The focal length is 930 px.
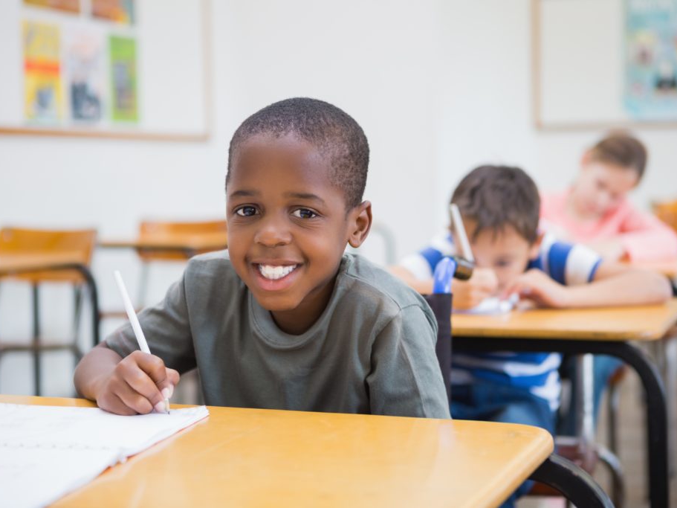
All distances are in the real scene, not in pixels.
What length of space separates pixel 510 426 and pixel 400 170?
13.5 ft

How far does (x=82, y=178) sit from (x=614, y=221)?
2437 millimetres

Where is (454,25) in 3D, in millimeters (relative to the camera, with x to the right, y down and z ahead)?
(640, -1259, 5138)

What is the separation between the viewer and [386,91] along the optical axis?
4.88 m

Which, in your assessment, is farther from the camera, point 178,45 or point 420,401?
point 178,45

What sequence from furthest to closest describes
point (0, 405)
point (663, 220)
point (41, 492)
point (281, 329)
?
1. point (663, 220)
2. point (281, 329)
3. point (0, 405)
4. point (41, 492)

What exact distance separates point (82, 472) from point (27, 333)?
140 inches

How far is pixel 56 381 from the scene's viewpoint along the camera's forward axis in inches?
165

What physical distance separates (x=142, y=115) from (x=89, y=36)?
1.51ft

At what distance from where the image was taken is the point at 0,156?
154 inches

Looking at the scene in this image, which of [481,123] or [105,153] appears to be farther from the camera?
[481,123]

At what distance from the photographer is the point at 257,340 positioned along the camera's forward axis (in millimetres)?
1096

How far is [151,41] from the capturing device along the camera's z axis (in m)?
4.64

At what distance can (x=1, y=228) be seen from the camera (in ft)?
11.5

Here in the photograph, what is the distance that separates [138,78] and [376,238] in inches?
57.9

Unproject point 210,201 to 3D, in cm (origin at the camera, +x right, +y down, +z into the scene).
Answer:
(-69, -28, 501)

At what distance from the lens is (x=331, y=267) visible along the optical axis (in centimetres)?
106

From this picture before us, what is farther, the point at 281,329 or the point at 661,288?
the point at 661,288

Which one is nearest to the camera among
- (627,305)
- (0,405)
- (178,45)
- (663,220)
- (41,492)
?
(41,492)

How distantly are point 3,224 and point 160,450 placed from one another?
3.41m

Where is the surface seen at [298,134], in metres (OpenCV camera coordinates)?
(-0.04, -0.13, 1.04)

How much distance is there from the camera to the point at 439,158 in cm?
482

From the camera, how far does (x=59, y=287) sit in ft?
13.6
